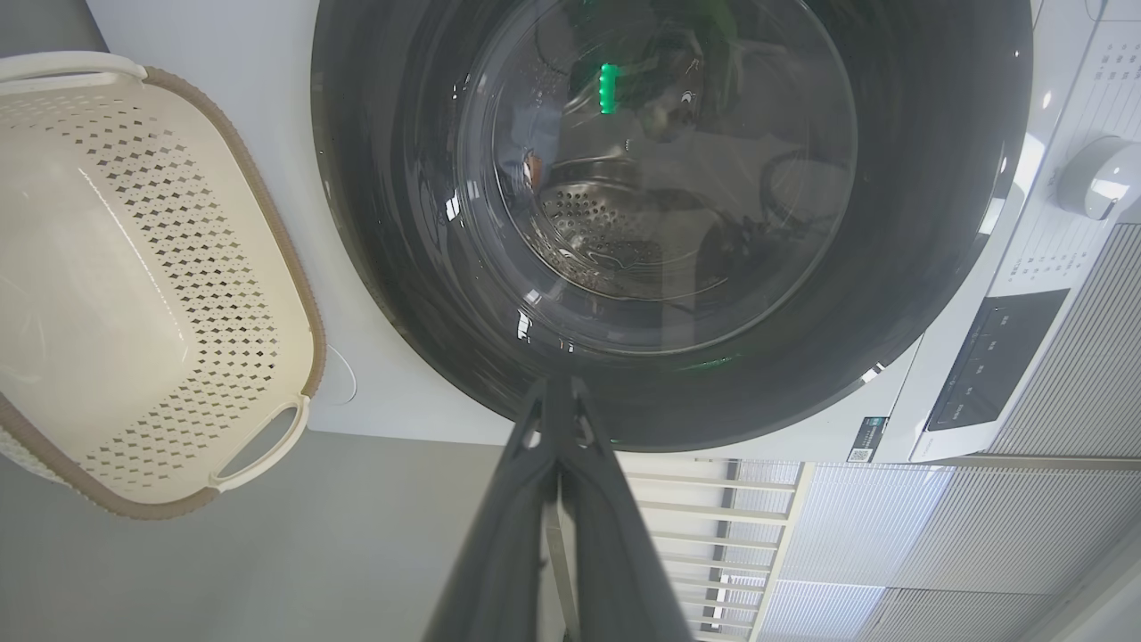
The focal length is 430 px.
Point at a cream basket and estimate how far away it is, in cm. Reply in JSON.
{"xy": [164, 341], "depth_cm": 39.7}
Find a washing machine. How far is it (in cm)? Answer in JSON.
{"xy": [759, 208], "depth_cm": 32.8}
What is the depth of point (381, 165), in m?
0.31
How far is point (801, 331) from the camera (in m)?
0.33
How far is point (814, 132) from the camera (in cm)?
29.5
